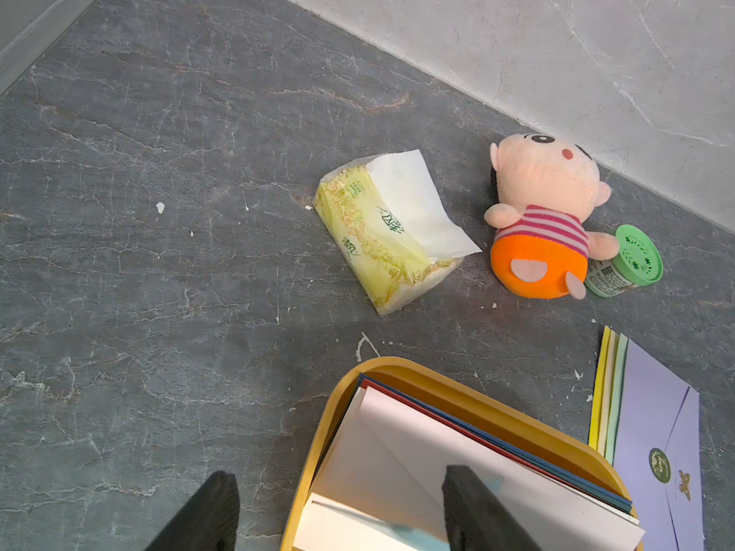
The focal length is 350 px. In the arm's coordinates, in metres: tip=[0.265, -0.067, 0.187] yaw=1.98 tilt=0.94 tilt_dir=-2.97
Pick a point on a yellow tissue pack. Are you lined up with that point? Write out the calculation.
Yellow tissue pack: pixel (388, 230)
Going straight down, the gripper lands at: (264, 477)
Gap right in the image: about 0.083 m
Gap up in the image: about 0.180 m
Image right, in the arm's axes = (cos(yaw), sin(yaw)) = (cos(1.98), sin(1.98)) = (-0.398, 0.917)
Image up, in the arm's axes = (-sin(yaw), cos(yaw)) = (-0.917, -0.398)
Move = gap right * image right + gap up * image up = 0.083 * (-0.398, 0.917) + 0.180 * (-0.917, -0.398) = (-0.198, 0.004) m
New position = tip + move = (0.265, -0.067) + (-0.198, 0.004) = (0.067, -0.063) m
Distance to move = sqrt((-0.198)^2 + 0.004^2) = 0.198 m
Lined up (within 0.02 m)? 0.198 >= 0.02, so no
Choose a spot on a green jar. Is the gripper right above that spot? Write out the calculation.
Green jar: pixel (629, 262)
Going straight down, the gripper lands at: (264, 477)
Gap right in the image: about 0.370 m
Gap up in the image: about 0.195 m
Image right, in the arm's axes = (cos(yaw), sin(yaw)) = (cos(1.98), sin(1.98)) = (-0.398, 0.917)
Image up, in the arm's axes = (-sin(yaw), cos(yaw)) = (-0.917, -0.398)
Move = gap right * image right + gap up * image up = 0.370 * (-0.398, 0.917) + 0.195 * (-0.917, -0.398) = (-0.326, 0.262) m
New position = tip + move = (0.265, -0.067) + (-0.326, 0.262) = (-0.061, 0.195) m
Distance to move = sqrt((-0.326)^2 + 0.262^2) = 0.418 m
Lined up (within 0.02 m)? 0.418 >= 0.02, so no
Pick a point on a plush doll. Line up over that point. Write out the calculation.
Plush doll: pixel (538, 214)
Going straight down, the gripper lands at: (264, 477)
Gap right in the image: about 0.238 m
Gap up in the image: about 0.217 m
Image right, in the arm's axes = (cos(yaw), sin(yaw)) = (cos(1.98), sin(1.98)) = (-0.398, 0.917)
Image up, in the arm's axes = (-sin(yaw), cos(yaw)) = (-0.917, -0.398)
Move = gap right * image right + gap up * image up = 0.238 * (-0.398, 0.917) + 0.217 * (-0.917, -0.398) = (-0.294, 0.132) m
New position = tip + move = (0.265, -0.067) + (-0.294, 0.132) = (-0.029, 0.065) m
Distance to move = sqrt((-0.294)^2 + 0.132^2) = 0.322 m
Lined up before the move (within 0.02 m)? 0.322 >= 0.02, so no
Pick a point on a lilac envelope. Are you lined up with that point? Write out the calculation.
Lilac envelope: pixel (650, 418)
Going straight down, the gripper lands at: (264, 477)
Gap right in the image: about 0.400 m
Gap up in the image: about 0.049 m
Image right, in the arm's axes = (cos(yaw), sin(yaw)) = (cos(1.98), sin(1.98)) = (-0.398, 0.917)
Image up, in the arm's axes = (-sin(yaw), cos(yaw)) = (-0.917, -0.398)
Move = gap right * image right + gap up * image up = 0.400 * (-0.398, 0.917) + 0.049 * (-0.917, -0.398) = (-0.204, 0.347) m
New position = tip + move = (0.265, -0.067) + (-0.204, 0.347) = (0.061, 0.280) m
Distance to move = sqrt((-0.204)^2 + 0.347^2) = 0.403 m
Lined up (within 0.02 m)? 0.403 >= 0.02, so no
